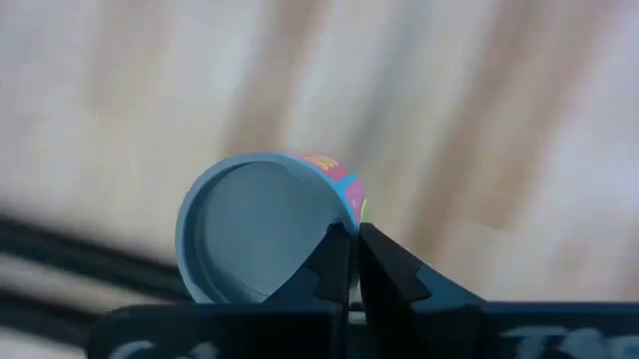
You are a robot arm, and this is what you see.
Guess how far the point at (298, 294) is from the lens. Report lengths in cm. 6.2 centimetres
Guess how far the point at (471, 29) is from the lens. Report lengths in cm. 20.6 centimetres
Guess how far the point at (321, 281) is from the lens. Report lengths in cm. 6.7 centimetres
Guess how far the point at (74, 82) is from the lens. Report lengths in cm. 21.4 centimetres
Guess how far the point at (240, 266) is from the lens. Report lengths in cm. 12.1 centimetres
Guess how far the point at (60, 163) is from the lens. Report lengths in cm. 22.5 centimetres
